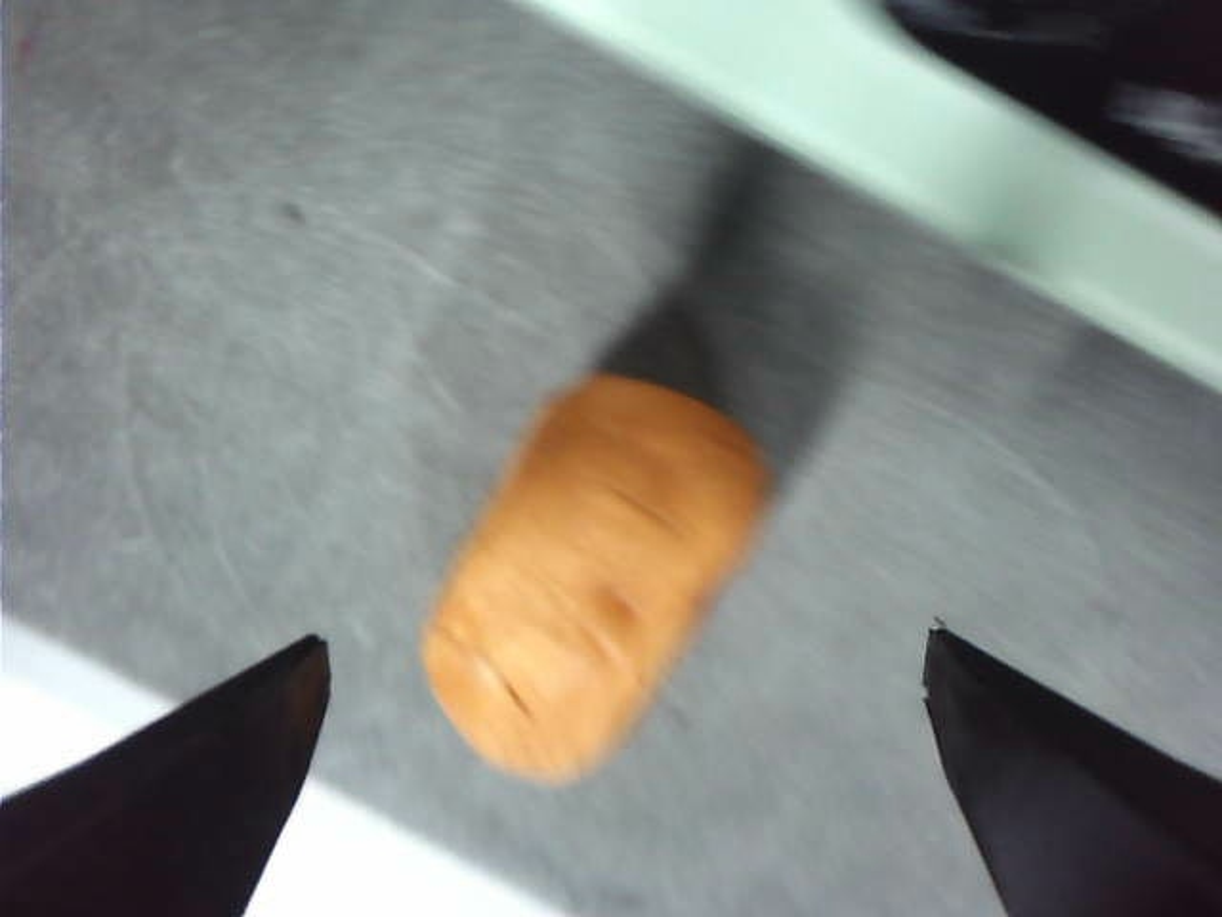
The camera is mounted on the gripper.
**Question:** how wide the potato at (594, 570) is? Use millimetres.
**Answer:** About 45 millimetres.

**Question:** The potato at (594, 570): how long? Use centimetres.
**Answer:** About 8.4 centimetres.

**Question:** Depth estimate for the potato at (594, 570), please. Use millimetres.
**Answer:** About 154 millimetres.

